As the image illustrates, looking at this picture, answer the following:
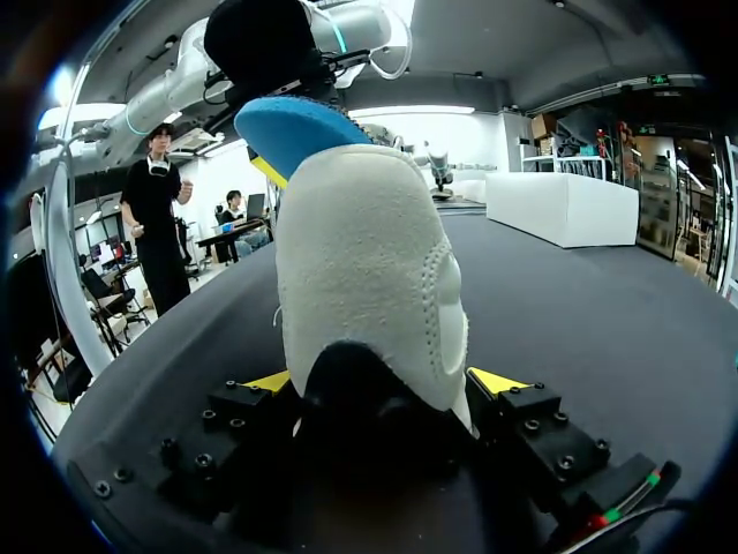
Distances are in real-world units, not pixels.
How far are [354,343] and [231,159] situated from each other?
5.900 meters

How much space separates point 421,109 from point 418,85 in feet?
1.695

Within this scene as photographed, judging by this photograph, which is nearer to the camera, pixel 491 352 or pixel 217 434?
pixel 217 434

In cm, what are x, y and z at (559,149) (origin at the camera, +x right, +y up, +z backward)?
(271.0, 210.0, -261.7)

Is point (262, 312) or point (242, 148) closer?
point (262, 312)

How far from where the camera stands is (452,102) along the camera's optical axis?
3611 mm

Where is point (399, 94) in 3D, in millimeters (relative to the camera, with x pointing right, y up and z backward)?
(257, 3628, -3585)

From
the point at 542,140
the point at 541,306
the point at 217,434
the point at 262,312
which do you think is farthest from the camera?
the point at 542,140

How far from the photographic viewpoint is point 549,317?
0.178 m

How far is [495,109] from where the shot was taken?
11.811 feet

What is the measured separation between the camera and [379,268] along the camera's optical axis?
0.219ft

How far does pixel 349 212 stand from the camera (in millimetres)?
66

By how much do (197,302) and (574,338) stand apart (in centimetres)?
45.1

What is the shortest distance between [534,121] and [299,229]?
5.446 m

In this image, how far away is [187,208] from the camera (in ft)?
12.781

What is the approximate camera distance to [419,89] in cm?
352.9

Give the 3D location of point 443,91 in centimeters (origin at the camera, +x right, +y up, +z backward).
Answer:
(111.4, 374.2, -352.7)

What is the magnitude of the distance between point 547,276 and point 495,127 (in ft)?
17.197

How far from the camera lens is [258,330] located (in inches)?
8.00

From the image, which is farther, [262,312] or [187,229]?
[187,229]

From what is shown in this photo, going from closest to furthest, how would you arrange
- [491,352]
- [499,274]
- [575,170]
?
[491,352], [499,274], [575,170]

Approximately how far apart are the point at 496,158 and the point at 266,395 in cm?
527.4

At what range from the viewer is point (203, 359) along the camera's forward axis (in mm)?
160
